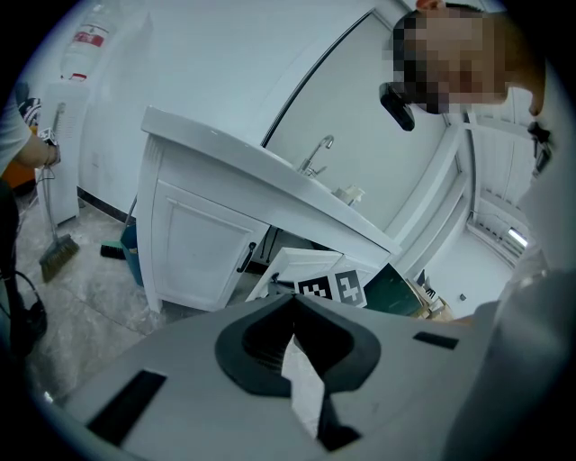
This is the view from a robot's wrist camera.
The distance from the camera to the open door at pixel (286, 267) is 319 mm.
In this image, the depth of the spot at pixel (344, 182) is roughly 975 mm.
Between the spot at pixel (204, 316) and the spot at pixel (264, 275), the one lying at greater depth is the spot at pixel (264, 275).
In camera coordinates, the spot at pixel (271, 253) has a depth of 941 mm.
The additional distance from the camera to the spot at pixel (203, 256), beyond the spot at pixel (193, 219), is 60 mm.
